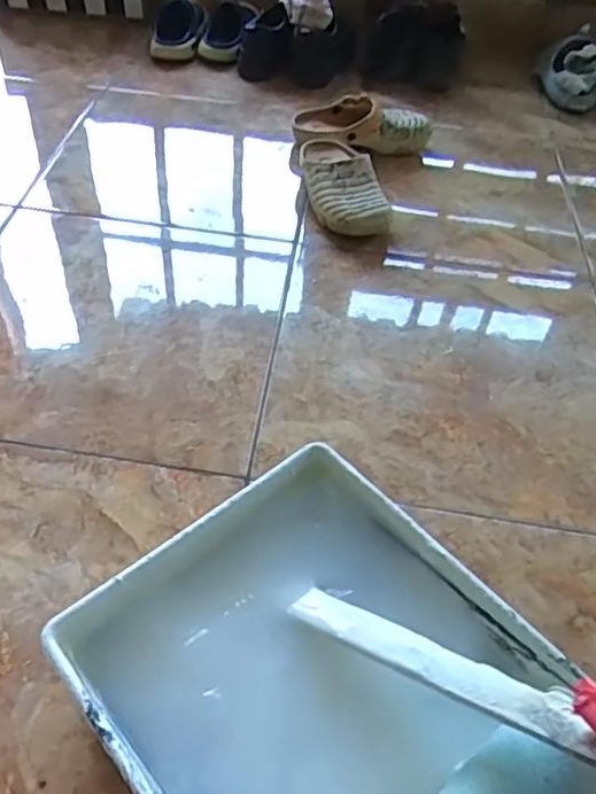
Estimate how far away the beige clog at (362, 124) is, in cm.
106.7
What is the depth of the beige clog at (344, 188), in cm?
96.2
